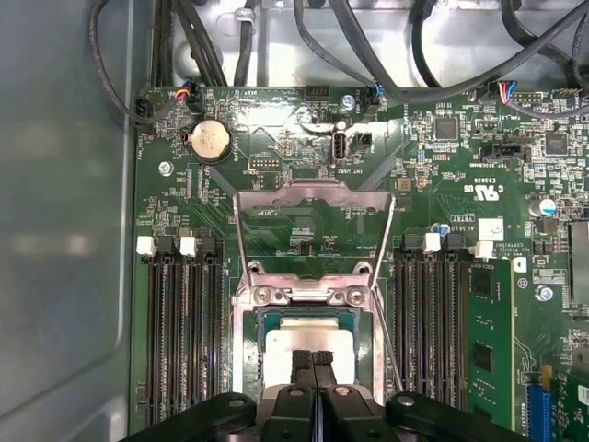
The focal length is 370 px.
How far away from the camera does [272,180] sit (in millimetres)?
189

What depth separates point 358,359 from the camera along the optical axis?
0.181 meters

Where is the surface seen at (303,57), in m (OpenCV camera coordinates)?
(0.006, -0.095, 0.207)

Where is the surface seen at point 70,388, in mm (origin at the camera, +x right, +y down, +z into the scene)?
(-86, 63, 140)

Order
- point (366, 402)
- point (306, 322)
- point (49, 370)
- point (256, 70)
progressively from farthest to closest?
1. point (256, 70)
2. point (306, 322)
3. point (49, 370)
4. point (366, 402)

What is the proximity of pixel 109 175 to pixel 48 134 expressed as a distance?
44mm

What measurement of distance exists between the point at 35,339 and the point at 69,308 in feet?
0.063

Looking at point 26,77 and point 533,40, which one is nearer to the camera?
point 26,77

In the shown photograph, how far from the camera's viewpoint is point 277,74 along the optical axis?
0.677 ft

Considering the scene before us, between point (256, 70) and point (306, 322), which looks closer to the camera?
point (306, 322)

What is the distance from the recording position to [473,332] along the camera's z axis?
17.2 centimetres

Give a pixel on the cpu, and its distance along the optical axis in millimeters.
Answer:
[285, 338], 171 millimeters

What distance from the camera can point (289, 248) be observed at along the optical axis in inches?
7.36

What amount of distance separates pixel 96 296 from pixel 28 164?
66 mm

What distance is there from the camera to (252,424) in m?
0.100

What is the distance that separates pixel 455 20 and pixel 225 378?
0.234m

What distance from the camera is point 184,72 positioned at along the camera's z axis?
20.8 cm

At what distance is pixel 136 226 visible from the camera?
0.616 feet
